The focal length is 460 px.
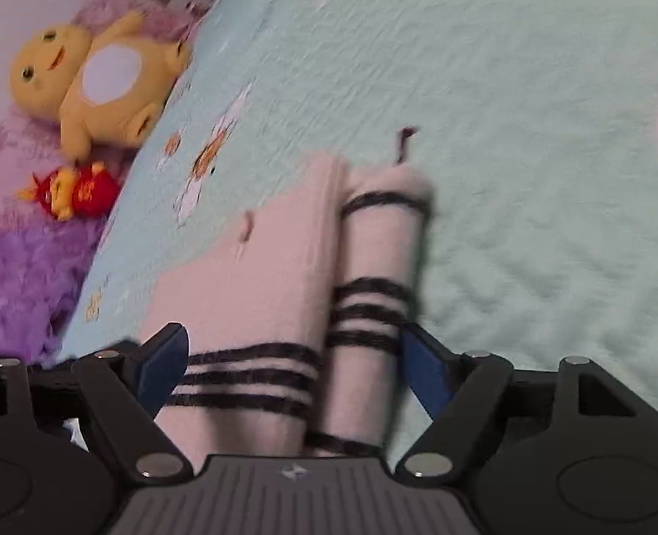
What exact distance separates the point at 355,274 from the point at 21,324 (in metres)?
1.200

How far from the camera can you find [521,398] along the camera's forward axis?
8.5cm

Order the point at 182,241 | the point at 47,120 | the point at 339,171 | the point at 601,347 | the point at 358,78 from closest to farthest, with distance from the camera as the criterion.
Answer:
the point at 601,347 → the point at 339,171 → the point at 358,78 → the point at 182,241 → the point at 47,120

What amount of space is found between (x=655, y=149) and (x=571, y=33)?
0.240 feet

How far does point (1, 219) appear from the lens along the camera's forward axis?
1196mm

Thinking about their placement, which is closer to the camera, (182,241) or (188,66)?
(182,241)

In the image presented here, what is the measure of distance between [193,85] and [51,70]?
0.666m

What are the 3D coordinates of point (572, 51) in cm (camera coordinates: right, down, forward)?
(10.0, -8.4, 15.1)

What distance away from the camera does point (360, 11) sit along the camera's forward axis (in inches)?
13.61

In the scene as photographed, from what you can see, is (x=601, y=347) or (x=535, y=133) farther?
(x=535, y=133)

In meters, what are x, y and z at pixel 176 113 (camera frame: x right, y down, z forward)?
(-0.352, -0.354, 0.979)

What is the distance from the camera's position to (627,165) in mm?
120

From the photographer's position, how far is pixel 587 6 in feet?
0.487

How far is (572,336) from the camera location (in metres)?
0.118

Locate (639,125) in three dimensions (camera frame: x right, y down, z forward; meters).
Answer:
(0.102, -0.042, 0.118)

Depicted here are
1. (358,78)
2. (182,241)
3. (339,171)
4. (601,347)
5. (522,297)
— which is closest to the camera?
(601,347)

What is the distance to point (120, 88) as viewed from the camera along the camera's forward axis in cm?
125.7

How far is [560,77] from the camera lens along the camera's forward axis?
0.154m

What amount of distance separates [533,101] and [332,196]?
90mm

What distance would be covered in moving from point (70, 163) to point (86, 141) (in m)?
0.113

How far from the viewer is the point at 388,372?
14.0 cm

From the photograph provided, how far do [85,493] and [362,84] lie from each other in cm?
29.0
